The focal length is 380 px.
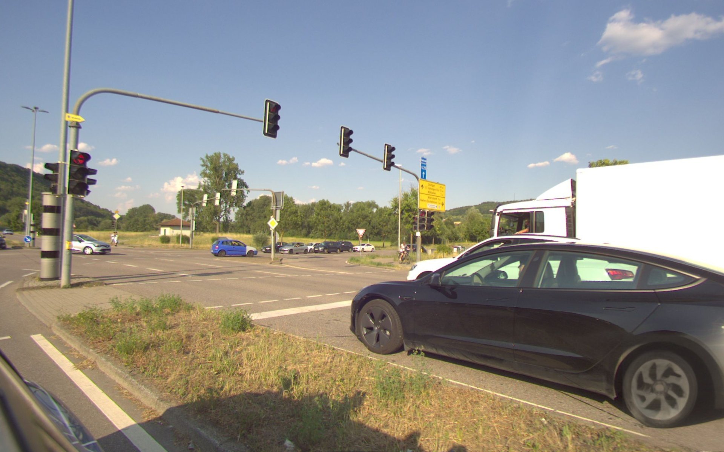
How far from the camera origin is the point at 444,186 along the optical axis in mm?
23647

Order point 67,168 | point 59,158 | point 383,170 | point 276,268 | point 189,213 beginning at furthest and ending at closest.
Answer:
point 189,213, point 276,268, point 383,170, point 59,158, point 67,168

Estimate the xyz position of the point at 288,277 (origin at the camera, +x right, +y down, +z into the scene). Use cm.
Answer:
(-281, 213, 1552)

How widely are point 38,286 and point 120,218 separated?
44.2 metres

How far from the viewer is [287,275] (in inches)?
664

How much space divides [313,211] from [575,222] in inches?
2503

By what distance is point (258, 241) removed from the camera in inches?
2275

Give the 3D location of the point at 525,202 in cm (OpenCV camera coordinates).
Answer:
(473, -60, 1052)

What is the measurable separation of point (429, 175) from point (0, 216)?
67.7 m

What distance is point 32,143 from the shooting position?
3330 cm

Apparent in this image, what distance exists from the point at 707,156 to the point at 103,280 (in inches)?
640

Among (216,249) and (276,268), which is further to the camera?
(216,249)

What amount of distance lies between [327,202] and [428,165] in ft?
163

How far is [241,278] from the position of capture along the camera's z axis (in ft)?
46.7

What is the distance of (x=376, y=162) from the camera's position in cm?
1916

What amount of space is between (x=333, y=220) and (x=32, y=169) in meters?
43.2

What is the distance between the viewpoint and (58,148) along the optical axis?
1099cm

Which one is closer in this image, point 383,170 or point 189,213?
point 383,170

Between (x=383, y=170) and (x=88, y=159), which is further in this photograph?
(x=383, y=170)

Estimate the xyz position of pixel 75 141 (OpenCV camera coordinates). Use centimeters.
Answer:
(-732, -212, 980)

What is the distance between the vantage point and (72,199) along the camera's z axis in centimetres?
977

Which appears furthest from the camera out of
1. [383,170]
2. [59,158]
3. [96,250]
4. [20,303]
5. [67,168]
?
[96,250]

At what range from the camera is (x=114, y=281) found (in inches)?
474
